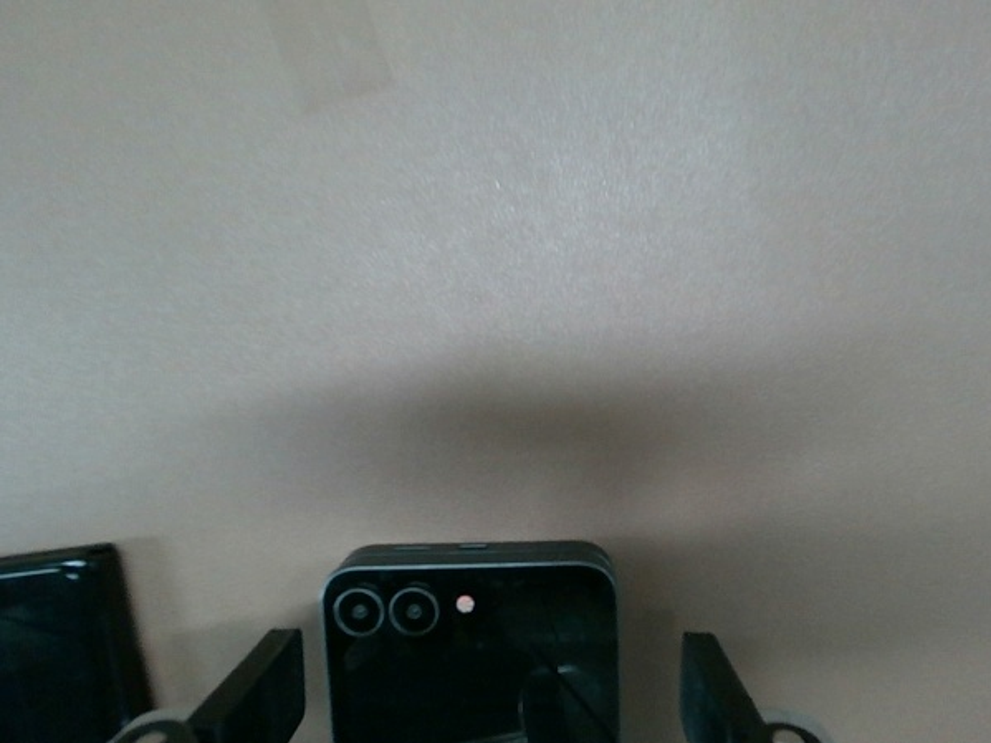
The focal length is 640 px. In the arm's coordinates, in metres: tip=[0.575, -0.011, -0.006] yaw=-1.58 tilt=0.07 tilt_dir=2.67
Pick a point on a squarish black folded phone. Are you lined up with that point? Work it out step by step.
Squarish black folded phone: pixel (472, 664)
Where the gripper would land: (494, 646)
Offset right in the image ≈ -0.004 m
Offset up in the image ≈ 0.003 m
Image right, in the arm's axes = (cos(yaw), sin(yaw)) = (cos(-1.58), sin(-1.58)) = (-0.009, -1.000)
Image up, in the arm's axes = (-sin(yaw), cos(yaw)) = (1.000, -0.009)
Move = offset right × image right + offset up × image up = -0.004 × (-0.009, -1.000) + 0.003 × (1.000, -0.009) = (0.003, 0.004) m
New position = tip + move = (0.575, -0.011) + (0.003, 0.004) = (0.578, -0.007) m
Length of the move = √(0.003² + 0.004²) = 0.005 m
Lined up (within 0.02 m)? 0.005 < 0.02, so yes
